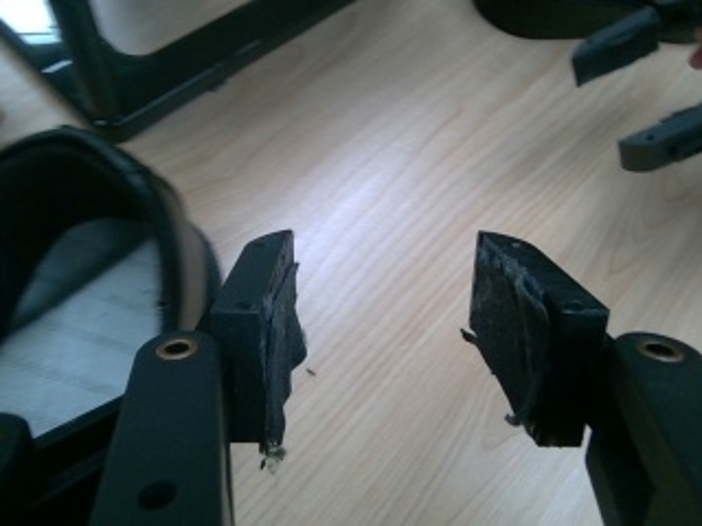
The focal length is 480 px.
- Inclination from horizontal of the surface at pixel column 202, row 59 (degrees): 2
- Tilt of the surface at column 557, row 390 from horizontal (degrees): 47
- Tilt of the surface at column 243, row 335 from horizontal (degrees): 37
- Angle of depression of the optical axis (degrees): 64
